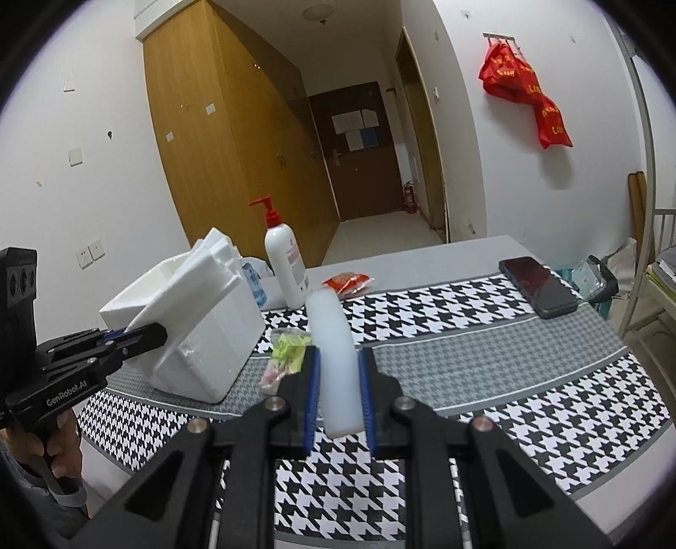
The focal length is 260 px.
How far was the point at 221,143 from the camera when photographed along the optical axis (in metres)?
1.23

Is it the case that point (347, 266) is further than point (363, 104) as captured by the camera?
No

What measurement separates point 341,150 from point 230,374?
148.35 inches

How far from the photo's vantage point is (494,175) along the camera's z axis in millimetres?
1045

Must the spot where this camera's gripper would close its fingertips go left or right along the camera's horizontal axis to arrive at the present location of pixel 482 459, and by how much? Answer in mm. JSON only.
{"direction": "right", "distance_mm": 36}

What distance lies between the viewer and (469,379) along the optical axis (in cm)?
23.6

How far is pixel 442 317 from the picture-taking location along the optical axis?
33.7cm

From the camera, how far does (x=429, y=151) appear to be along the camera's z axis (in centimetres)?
232.0

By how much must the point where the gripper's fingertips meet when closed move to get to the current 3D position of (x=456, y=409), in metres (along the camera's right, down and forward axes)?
(0.112, 0.081, 0.081)

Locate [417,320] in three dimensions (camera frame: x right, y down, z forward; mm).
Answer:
(109, 46, 347)

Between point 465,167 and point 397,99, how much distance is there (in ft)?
7.10

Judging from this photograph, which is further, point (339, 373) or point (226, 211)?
point (226, 211)

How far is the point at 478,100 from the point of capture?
0.87 meters

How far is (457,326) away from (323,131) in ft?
12.51

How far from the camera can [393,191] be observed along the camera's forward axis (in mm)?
3625

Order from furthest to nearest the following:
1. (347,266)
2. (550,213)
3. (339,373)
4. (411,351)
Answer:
1. (550,213)
2. (347,266)
3. (411,351)
4. (339,373)

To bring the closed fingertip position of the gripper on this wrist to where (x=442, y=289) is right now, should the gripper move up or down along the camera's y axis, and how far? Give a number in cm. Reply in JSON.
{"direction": "up", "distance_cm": 3.2}

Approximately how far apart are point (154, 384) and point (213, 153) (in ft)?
4.64

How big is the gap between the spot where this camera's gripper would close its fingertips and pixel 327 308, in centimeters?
3.0

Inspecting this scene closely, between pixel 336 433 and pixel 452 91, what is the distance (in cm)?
160.2

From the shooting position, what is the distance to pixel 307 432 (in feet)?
0.22

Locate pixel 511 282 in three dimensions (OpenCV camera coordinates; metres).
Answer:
(0.281, -0.008, 0.354)

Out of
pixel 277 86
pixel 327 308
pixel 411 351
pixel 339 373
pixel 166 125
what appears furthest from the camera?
pixel 277 86

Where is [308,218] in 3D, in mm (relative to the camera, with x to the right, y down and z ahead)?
(-291, -665, 2451)

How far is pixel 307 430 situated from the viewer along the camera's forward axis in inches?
2.65

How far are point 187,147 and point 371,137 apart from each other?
2.79 m

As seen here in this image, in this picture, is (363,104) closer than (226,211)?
No
